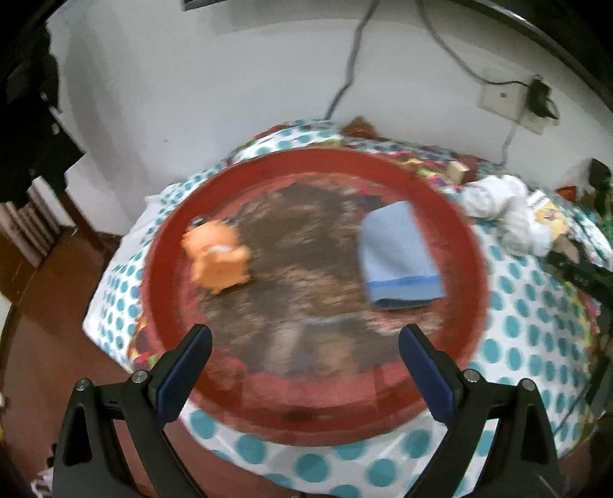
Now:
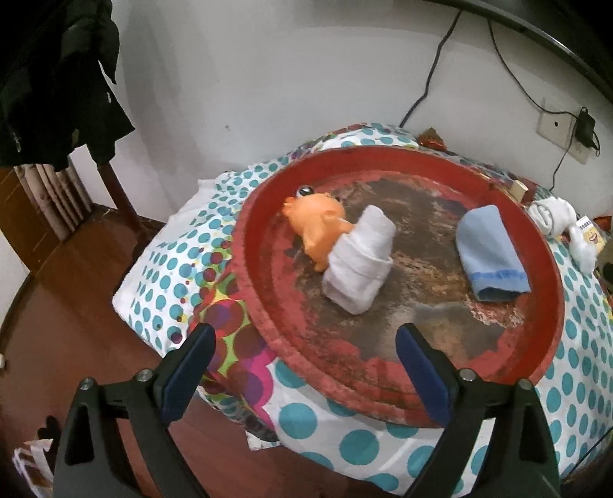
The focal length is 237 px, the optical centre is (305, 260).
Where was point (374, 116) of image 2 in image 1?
[300, 111]
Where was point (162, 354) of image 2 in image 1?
[128, 370]
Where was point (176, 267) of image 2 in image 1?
[127, 290]
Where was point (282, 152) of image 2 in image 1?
[219, 158]
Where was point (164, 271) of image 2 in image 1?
[119, 294]
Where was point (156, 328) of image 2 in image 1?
[119, 347]
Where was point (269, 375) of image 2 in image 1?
hidden
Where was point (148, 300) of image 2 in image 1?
[109, 322]
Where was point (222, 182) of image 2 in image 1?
[166, 197]
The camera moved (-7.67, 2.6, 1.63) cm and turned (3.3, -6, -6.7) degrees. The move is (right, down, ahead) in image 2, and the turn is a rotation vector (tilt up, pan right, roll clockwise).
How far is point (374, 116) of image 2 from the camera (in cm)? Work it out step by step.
Same point in image 1: (300, 111)
Lens distortion: too large to triangulate
Depth by eye ≈ 41.1 cm
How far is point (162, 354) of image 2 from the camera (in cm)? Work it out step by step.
Same point in image 1: (128, 370)
Lens distortion: too large to triangulate
Depth by eye ≈ 31.0 cm
